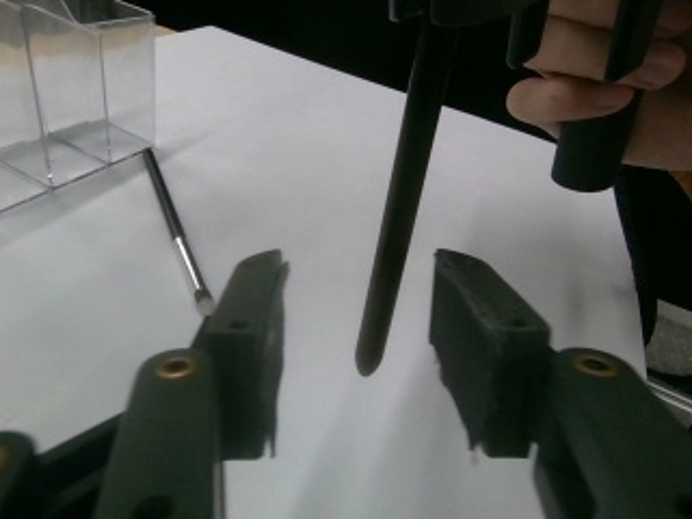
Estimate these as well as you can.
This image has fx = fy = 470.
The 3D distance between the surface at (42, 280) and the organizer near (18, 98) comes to 87 mm.
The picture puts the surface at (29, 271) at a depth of 204 mm.
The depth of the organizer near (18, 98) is 209 mm.
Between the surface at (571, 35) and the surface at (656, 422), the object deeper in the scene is the surface at (571, 35).
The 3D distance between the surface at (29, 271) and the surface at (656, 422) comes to 233 mm.
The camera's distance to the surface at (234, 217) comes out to 273 mm.
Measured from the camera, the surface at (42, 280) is 201 mm away.
